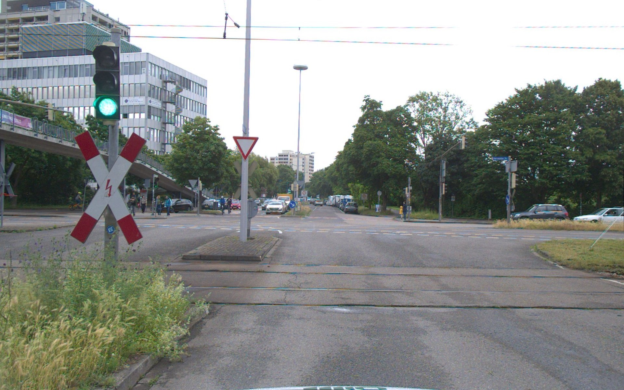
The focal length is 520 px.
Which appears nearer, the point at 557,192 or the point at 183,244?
the point at 183,244

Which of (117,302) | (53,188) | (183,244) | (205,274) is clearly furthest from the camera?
(53,188)

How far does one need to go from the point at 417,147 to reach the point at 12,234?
51546mm

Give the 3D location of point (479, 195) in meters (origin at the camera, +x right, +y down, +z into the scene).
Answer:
(18.05, 0.41, 58.37)

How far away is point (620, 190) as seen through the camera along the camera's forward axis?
51.4 metres

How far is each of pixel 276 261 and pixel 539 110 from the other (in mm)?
48369

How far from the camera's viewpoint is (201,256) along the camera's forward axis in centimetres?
1317

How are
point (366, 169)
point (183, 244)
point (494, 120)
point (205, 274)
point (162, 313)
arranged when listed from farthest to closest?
1. point (366, 169)
2. point (494, 120)
3. point (183, 244)
4. point (205, 274)
5. point (162, 313)

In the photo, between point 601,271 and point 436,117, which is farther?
point 436,117

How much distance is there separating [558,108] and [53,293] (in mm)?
56034

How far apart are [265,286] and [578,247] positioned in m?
11.7

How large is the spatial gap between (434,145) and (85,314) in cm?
5998

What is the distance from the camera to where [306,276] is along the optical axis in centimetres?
1090

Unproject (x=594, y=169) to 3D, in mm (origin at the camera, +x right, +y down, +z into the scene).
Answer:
(28497, -2201, 53820)

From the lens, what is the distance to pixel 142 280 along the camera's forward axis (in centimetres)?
534

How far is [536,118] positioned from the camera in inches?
2055

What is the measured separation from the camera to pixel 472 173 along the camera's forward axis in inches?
2557

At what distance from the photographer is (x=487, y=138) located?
183 ft

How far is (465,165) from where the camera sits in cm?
5852

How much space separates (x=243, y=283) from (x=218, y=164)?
140 feet

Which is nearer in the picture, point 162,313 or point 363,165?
point 162,313

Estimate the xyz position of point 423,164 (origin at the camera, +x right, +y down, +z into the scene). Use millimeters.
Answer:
(12586, -3108, 61874)

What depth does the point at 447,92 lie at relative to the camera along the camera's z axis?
66.4 m
